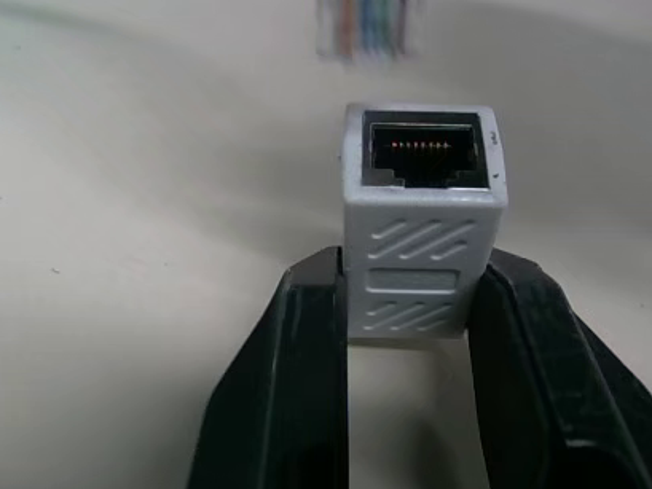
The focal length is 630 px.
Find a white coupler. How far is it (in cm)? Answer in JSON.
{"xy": [418, 214], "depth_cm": 8.0}
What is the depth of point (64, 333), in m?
0.11
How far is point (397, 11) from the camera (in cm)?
7.5
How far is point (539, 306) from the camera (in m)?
0.08
